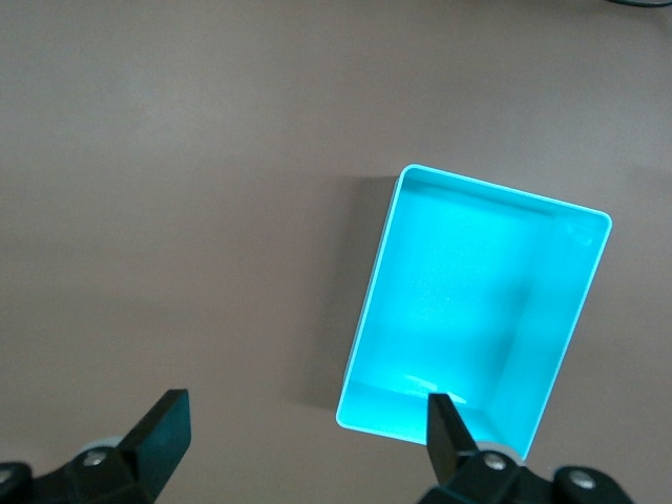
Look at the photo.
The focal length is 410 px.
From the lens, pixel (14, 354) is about 58.2 cm away.
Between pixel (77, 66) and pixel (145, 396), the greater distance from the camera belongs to pixel (145, 396).
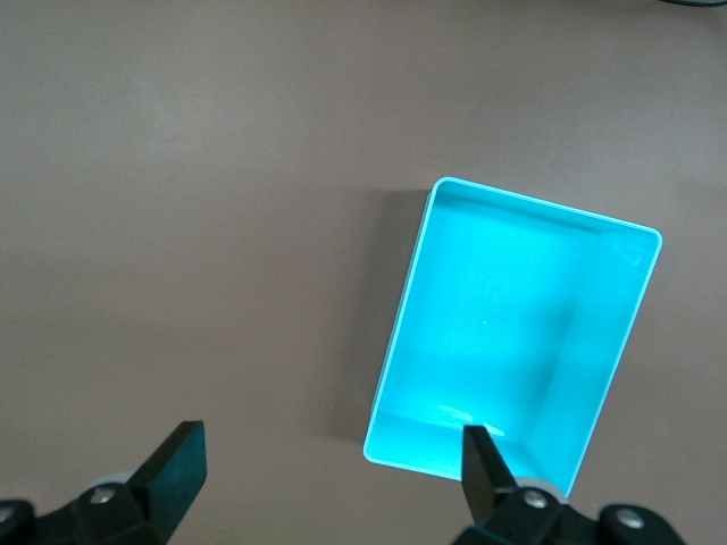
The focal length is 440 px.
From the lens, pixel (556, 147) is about 52.5 cm away.
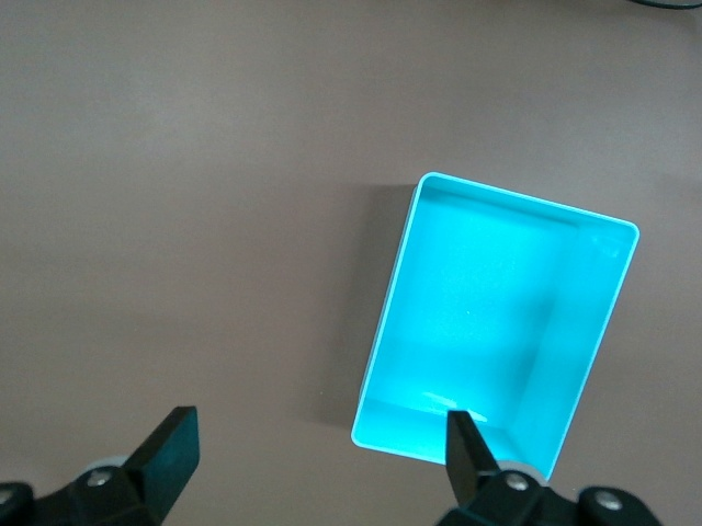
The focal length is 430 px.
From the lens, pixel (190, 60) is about 51.3 cm away.
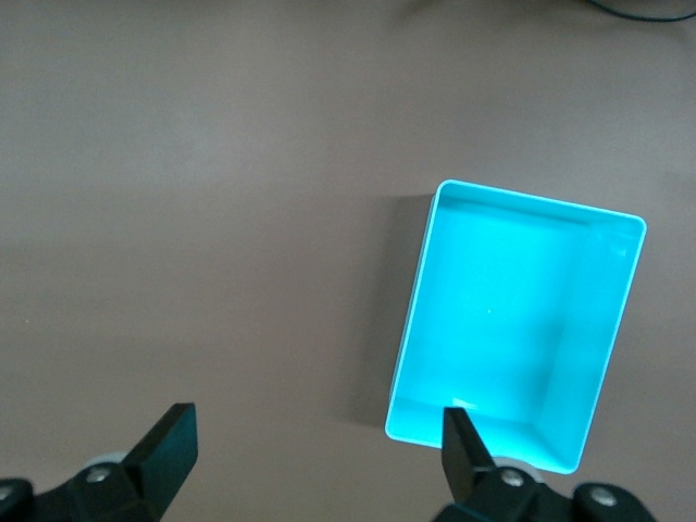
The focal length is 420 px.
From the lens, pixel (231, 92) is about 57.6 cm away.
